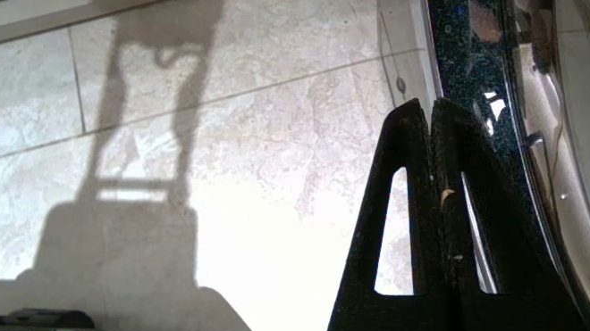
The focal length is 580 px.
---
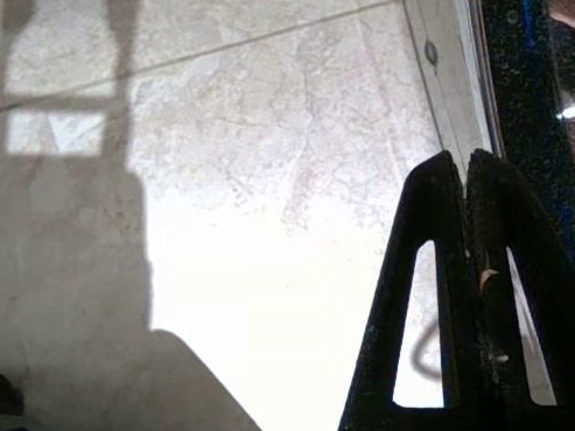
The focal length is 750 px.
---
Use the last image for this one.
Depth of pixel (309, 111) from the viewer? Approximately 620 mm.
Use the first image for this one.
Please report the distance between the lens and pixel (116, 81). I'd say 728 mm.
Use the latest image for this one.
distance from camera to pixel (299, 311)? It's roughly 611 mm from the lens.
